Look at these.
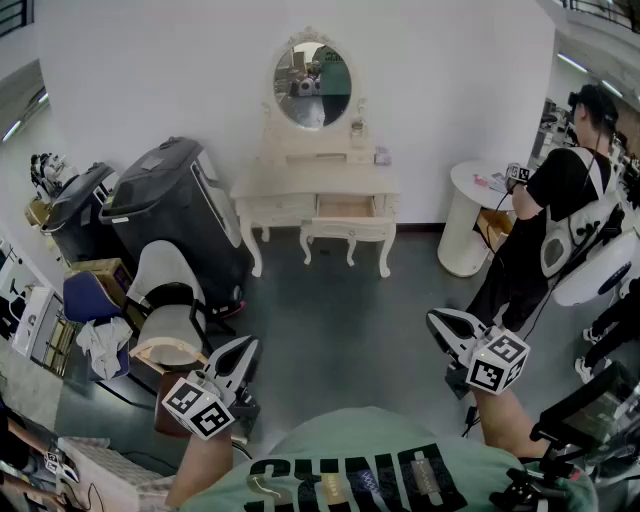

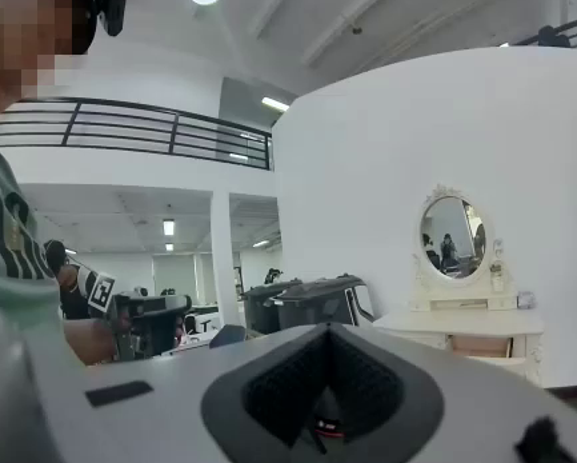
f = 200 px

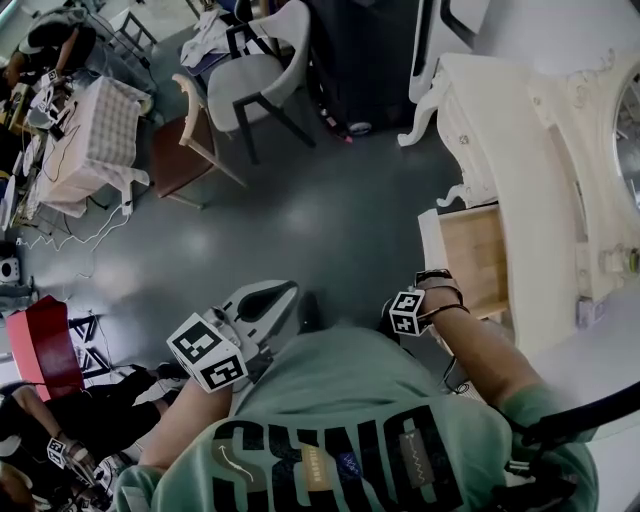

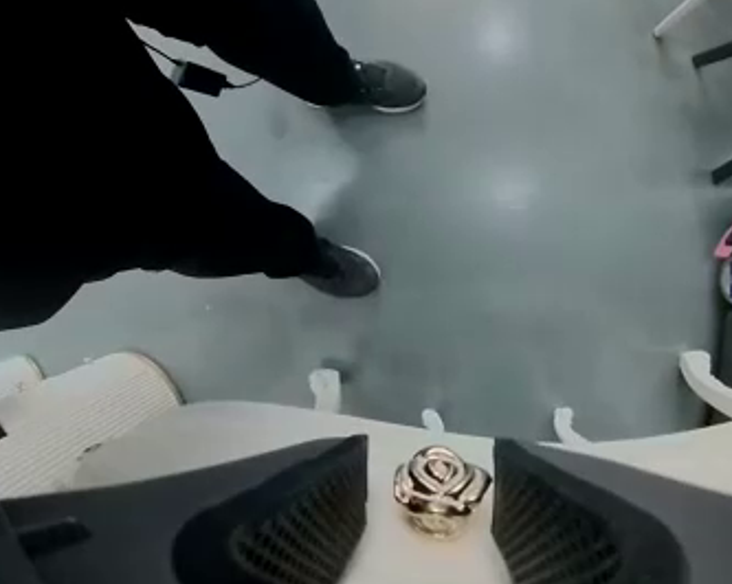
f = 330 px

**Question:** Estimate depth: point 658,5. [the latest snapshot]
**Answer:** Approximately 1.7 feet.

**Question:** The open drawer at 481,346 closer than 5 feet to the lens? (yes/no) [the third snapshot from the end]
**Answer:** yes

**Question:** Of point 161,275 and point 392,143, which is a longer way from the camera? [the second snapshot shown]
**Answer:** Point 161,275 is more distant.

